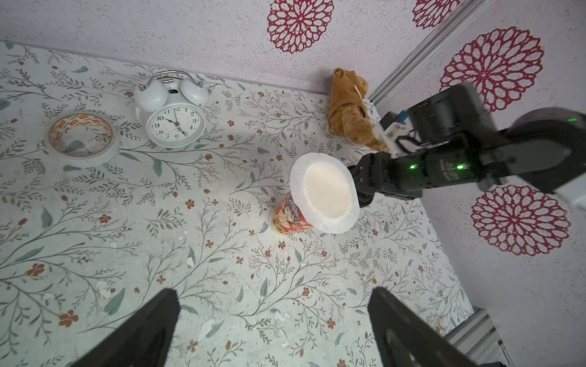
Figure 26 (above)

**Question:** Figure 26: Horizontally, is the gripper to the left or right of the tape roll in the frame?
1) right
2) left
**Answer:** 1) right

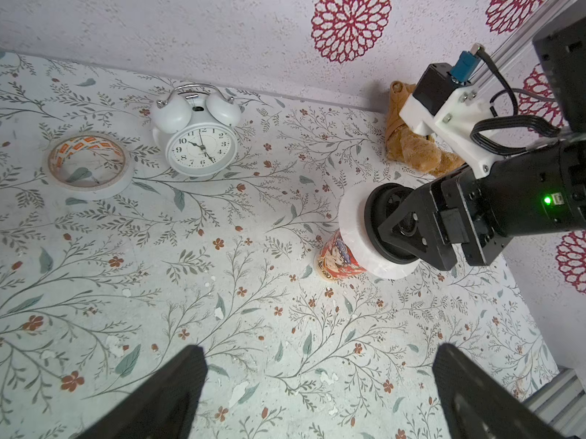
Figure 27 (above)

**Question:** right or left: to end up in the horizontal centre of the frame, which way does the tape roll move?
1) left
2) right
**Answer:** 2) right

